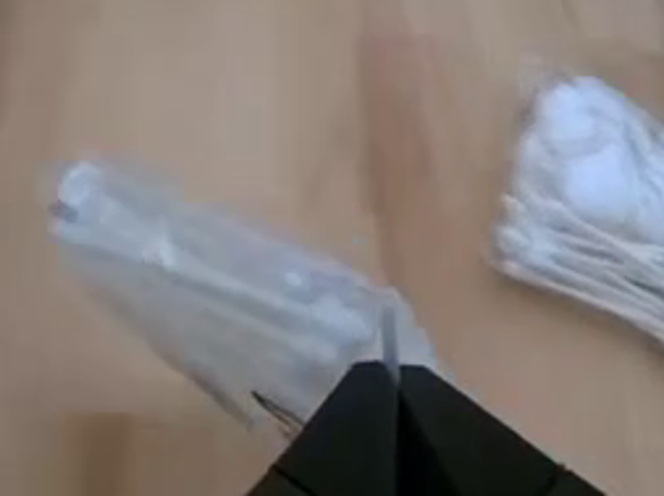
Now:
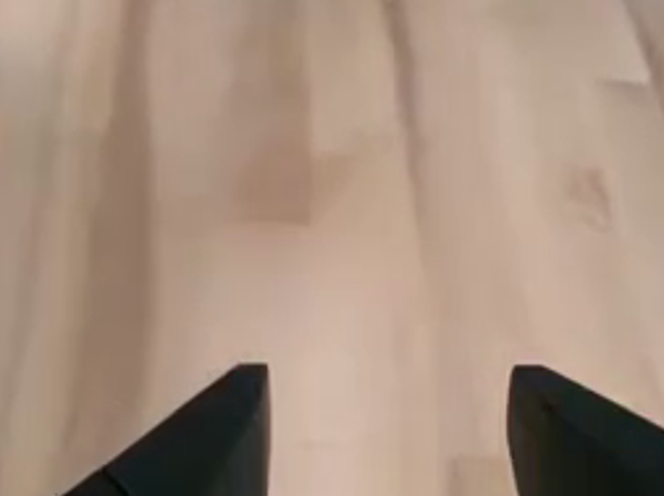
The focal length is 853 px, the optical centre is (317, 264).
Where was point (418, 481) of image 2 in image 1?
[334, 52]
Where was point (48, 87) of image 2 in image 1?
out of view
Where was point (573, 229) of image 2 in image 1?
out of view
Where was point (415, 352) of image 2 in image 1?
out of view
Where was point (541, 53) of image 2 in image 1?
out of view
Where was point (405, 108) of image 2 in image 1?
out of view
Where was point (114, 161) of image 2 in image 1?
out of view
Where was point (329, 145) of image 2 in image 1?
out of view
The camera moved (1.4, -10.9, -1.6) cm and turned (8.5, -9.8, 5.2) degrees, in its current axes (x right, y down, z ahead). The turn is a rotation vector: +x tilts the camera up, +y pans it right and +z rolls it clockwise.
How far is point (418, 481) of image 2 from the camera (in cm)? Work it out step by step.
In image 1: (334, 52)
Lens distortion: small
Without the rotation = (334, 52) rotated by (-8.5, 9.8, -5.2) degrees = (466, 173)
Disparity in y = 173 - 481 = -308 px
Pixels from centre = 173 - 264 = -91 px
Depth = (focal length × move down - pixels from centre × move ahead) / disparity = (853 × (-10.9) - (-91) × (-1.6)) / (-308) = (-9297.7 - 145.6) / (-308) = -9443.3 / (-308) = 30.7 cm
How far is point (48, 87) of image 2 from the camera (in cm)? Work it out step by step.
In image 1: out of view, so can't triangulate
Depth by eye ≈ 39.6 cm
